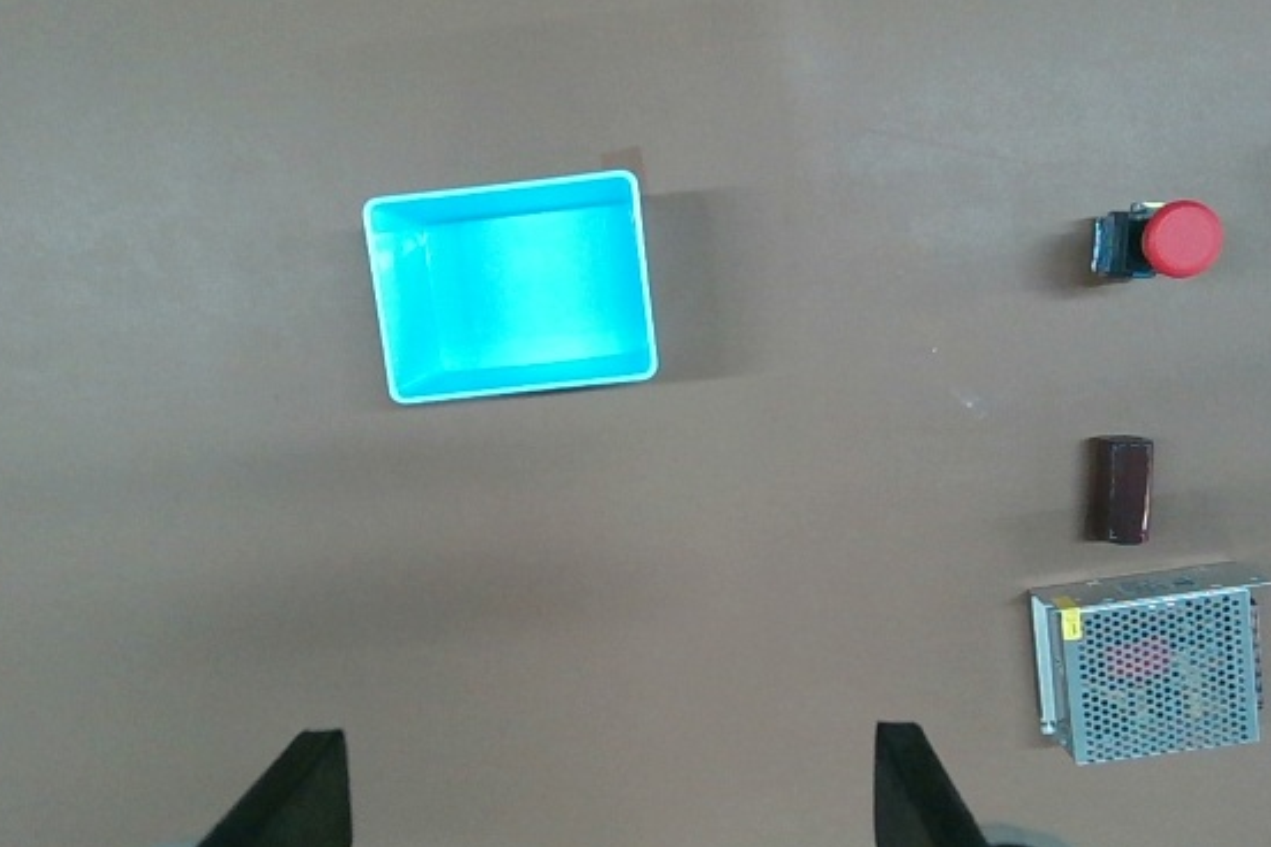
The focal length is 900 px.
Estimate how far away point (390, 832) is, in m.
0.592
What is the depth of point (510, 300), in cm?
53.7
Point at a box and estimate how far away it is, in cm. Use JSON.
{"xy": [514, 284], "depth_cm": 53.6}
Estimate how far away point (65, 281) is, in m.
0.545
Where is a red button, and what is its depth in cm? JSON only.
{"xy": [1170, 245], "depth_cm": 45.7}
